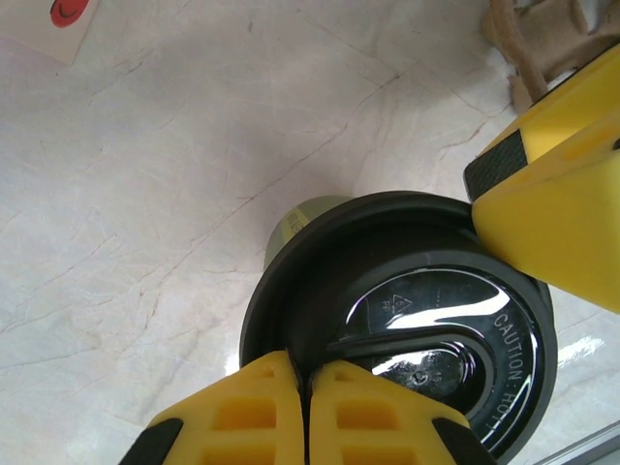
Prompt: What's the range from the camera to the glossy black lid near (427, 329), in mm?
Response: 88 mm

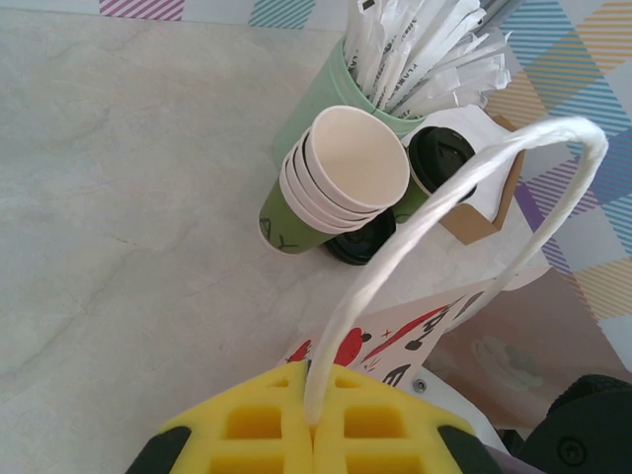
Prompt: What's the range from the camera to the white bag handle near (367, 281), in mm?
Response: 71 mm

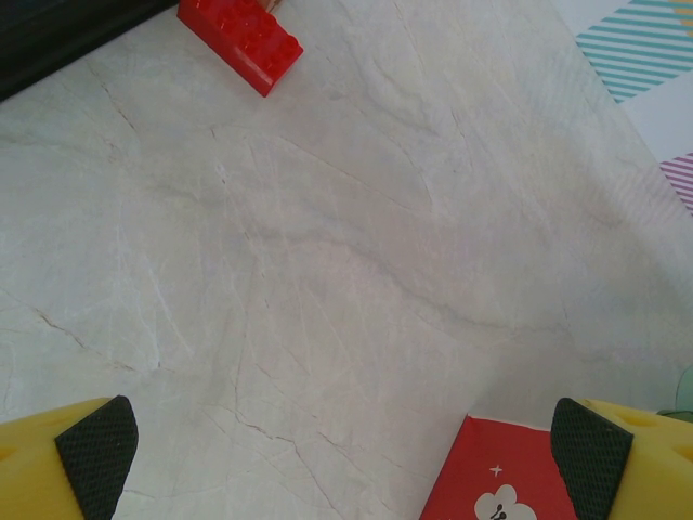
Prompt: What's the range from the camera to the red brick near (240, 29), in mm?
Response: 232 mm

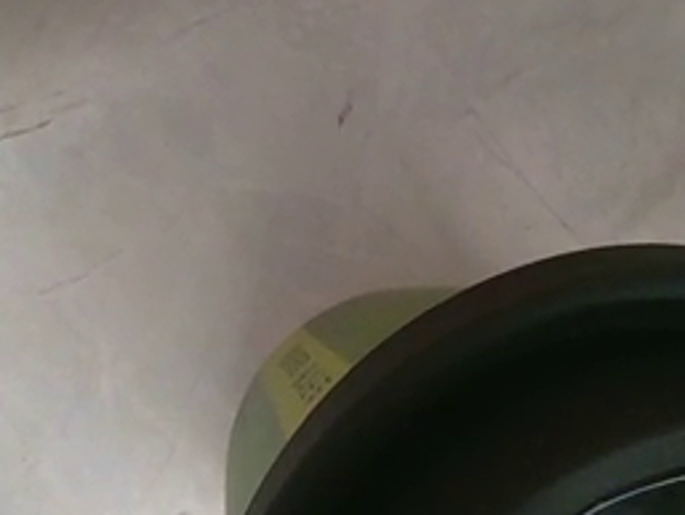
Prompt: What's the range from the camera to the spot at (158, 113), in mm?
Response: 183 mm

